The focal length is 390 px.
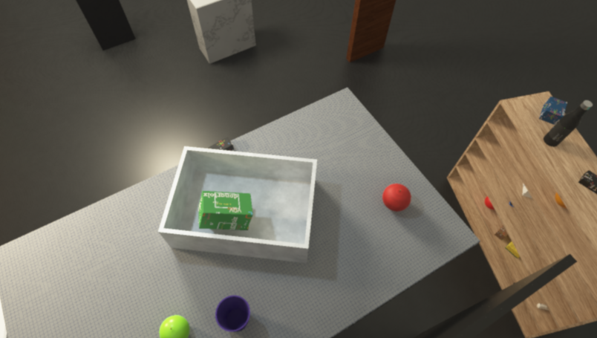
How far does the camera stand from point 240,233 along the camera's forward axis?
111.2 centimetres

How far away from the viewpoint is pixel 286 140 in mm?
1282

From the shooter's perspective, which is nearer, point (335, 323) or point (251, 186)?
point (335, 323)

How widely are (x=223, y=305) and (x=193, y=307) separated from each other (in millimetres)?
109

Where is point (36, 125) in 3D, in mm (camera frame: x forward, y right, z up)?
(2444, -1643, 270)

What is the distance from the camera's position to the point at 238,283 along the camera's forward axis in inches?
41.13

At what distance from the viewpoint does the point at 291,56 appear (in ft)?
9.12

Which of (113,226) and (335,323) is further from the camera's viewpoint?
(113,226)

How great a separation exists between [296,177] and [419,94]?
172.4 cm

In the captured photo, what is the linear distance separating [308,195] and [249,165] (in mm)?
196

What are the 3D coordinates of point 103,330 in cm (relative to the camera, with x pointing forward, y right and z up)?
(97.9, -48.8, -40.5)

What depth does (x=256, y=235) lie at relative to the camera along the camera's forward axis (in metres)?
1.11

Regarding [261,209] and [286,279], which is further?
[261,209]

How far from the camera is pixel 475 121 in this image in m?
2.51

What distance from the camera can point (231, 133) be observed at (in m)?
2.44

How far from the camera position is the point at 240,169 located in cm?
118.0

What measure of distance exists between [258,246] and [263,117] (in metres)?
1.60
